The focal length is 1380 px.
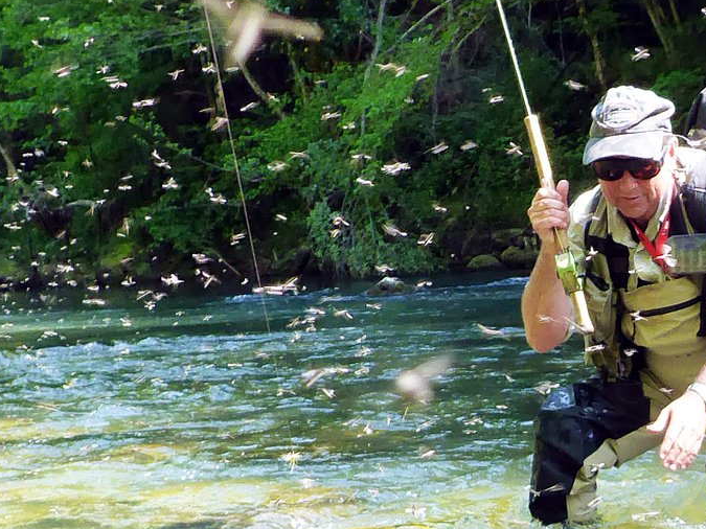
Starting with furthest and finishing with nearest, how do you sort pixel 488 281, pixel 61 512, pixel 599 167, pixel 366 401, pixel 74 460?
pixel 488 281 > pixel 366 401 > pixel 74 460 > pixel 61 512 > pixel 599 167

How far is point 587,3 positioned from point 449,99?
2816mm

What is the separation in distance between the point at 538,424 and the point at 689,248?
1.02 meters

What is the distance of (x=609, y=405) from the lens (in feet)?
16.8

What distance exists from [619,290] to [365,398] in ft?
17.7

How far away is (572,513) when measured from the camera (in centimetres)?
529

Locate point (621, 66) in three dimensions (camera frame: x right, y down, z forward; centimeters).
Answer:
(439, -323, 2237)

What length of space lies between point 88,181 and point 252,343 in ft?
49.1

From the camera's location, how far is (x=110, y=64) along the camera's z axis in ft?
81.4

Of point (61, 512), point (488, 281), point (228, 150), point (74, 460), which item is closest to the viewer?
point (61, 512)

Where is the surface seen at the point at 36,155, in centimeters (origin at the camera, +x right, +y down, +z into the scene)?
(-680, -234, 2951)

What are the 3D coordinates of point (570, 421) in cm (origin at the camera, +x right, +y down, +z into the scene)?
(79, 57, 507)

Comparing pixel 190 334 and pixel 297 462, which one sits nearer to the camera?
pixel 297 462

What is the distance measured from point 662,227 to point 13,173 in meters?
26.2

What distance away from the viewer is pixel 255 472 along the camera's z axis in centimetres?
760

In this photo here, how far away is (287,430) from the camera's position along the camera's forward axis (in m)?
8.97

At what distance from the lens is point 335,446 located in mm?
8235

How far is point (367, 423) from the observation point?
8.98 m

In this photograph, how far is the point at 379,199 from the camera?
22.0 m

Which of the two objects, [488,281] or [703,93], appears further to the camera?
[488,281]

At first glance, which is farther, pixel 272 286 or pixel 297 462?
pixel 272 286

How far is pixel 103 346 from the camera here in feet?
48.7

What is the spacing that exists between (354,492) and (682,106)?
14.5 meters
